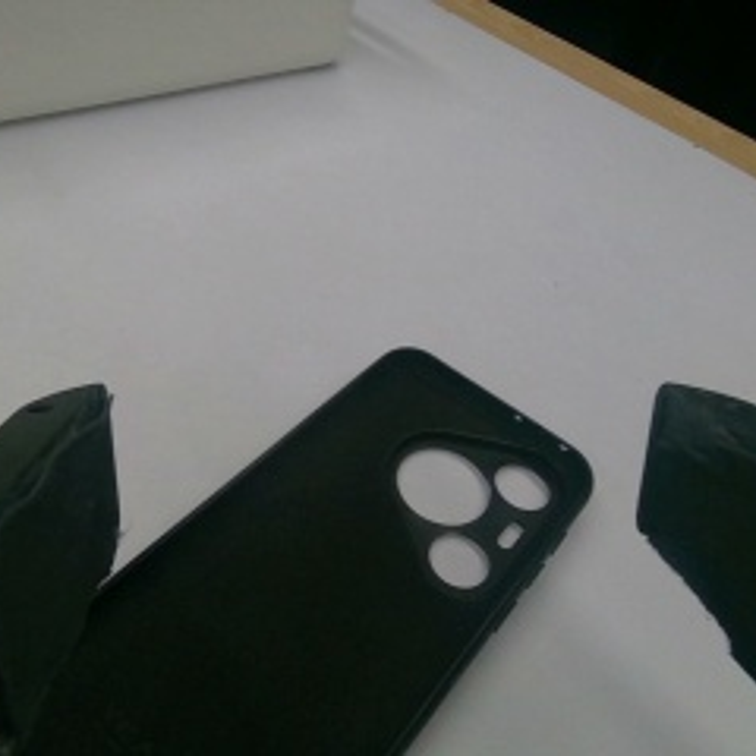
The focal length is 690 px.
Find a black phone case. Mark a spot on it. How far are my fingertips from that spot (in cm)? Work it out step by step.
Where the fingertips would meet: at (370, 417), depth ≈ 11.2 cm
Black phone case: at (281, 637), depth ≈ 17.2 cm
Forward = object depth − fingertip depth = 17.2 − 11.2 = 6.0 cm
Right of the fingertips ≈ -1.8 cm
Down from the fingertips ≈ 5.9 cm
Straight-line distance = √(forward² + right² + down²) = √(6.0² + (-1.8)² + 5.9²) = 8.6 cm
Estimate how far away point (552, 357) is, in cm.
25.7
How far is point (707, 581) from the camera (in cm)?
8.4
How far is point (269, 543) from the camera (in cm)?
18.8
